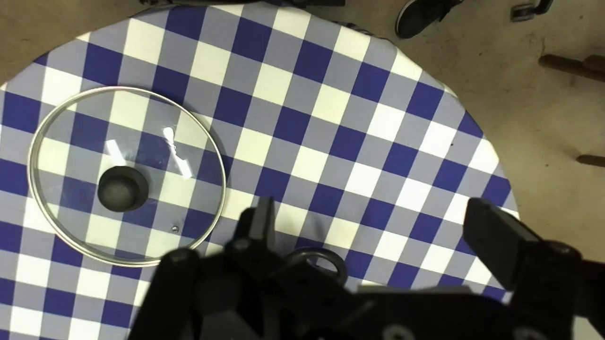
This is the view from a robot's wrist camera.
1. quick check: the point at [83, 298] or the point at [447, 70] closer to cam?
the point at [83, 298]
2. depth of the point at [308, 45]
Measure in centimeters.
43.2 cm
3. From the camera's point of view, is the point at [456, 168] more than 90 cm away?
no
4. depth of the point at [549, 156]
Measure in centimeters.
132.7 cm
